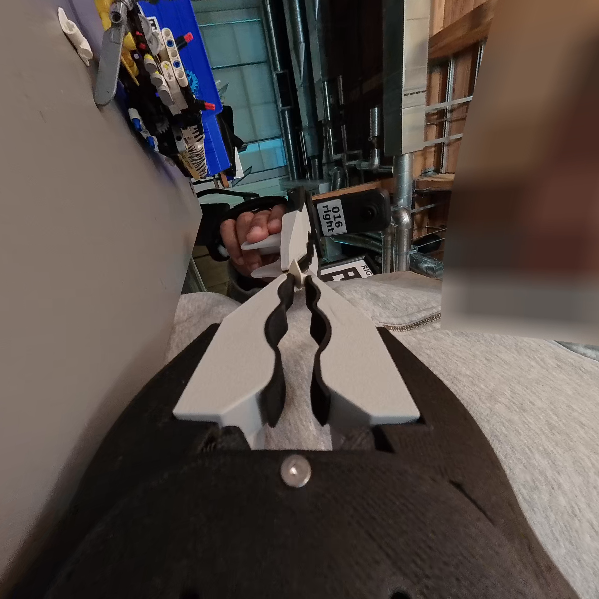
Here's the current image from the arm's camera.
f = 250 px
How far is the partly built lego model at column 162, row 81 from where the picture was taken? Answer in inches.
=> 7.2 in.
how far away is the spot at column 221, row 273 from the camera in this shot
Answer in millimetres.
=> It's roughly 4657 mm from the lens.
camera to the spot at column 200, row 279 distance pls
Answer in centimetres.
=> The camera is 451.0 cm from the spot at column 200, row 279.
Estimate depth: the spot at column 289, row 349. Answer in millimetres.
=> I'd estimate 185 mm.
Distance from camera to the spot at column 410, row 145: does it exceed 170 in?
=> No
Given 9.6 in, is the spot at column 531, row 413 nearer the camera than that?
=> Yes
